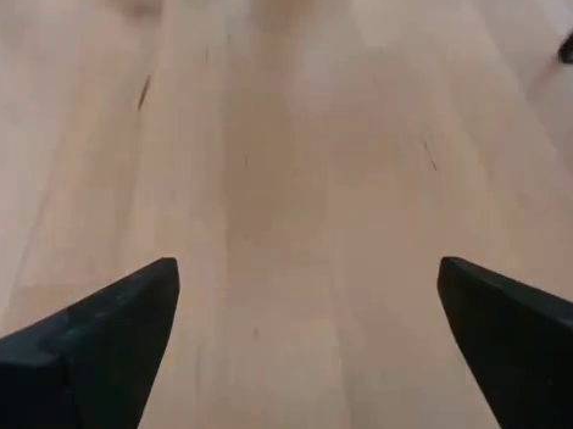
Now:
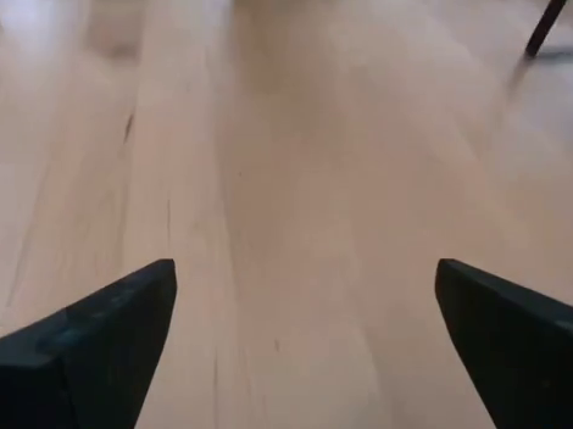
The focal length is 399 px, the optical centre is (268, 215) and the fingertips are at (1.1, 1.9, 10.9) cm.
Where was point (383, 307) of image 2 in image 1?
[363, 306]
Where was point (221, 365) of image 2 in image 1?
[204, 352]
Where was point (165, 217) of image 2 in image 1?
[169, 203]
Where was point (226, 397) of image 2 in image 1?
[204, 384]
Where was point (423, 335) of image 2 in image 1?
[397, 336]
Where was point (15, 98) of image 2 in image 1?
[37, 50]
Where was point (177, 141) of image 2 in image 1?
[188, 118]
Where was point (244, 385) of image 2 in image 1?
[221, 374]
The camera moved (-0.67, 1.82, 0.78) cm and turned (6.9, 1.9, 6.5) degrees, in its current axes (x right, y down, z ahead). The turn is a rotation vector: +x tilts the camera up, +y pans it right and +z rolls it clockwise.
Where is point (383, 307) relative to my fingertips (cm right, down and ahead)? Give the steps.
In image 1: (363, 306)
Lens distortion: small
With the camera's turn undone = (363, 306) rotated by (-6.9, -1.9, -6.5) degrees = (365, 346)
Disparity in y = 346 − 307 = 39 px
Pixels from centre = 346 − 215 = 131 px
Depth = (focal length × move down − pixels from centre × move ahead) ÷ disparity = (399 × 1.82 − 131 × 0.78) ÷ 39 = (726.18 − 102.18) ÷ 39 = 624 ÷ 39 = 16.0 cm
Right of the camera = (x − centre x) × depth ÷ focal length = (383 − 268) × 16.0 ÷ 399 = 4.6 cm
Down from the camera = (y − centre y) × depth ÷ focal length = (307 − 215) × 16.0 ÷ 399 = 3.7 cm
Offset = (right, down, depth) − fingertips = (4.6, 3.7, 16.0) − (1.1, 1.9, 10.9) = (3.5, 1.8, 5.1) cm
Is that point where the fingertips would close? no
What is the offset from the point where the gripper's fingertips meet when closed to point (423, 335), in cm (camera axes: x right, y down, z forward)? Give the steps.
In image 1: (397, 336)
Lens distortion: small
With the camera's turn undone = (397, 336) rotated by (-6.9, -1.9, -6.5) degrees = (404, 373)
Disparity in y = 373 − 335 = 38 px
Pixels from centre = 373 − 215 = 158 px
Depth = (focal length × move down − pixels from centre × move ahead) ÷ disparity = (399 × 1.82 − 158 × 0.78) ÷ 38 = (726.18 − 123.24) ÷ 38 = 602.94 ÷ 38 = 15.9 cm
Right of the camera = (x − centre x) × depth ÷ focal length = (423 − 268) × 15.9 ÷ 399 = 6.2 cm
Down from the camera = (y − centre y) × depth ÷ focal length = (335 − 215) × 15.9 ÷ 399 = 4.8 cm
Offset = (right, down, depth) − fingertips = (6.2, 4.8, 15.9) − (1.1, 1.9, 10.9) = (5.1, 2.9, 5.0) cm
Is that point where the fingertips would close? no
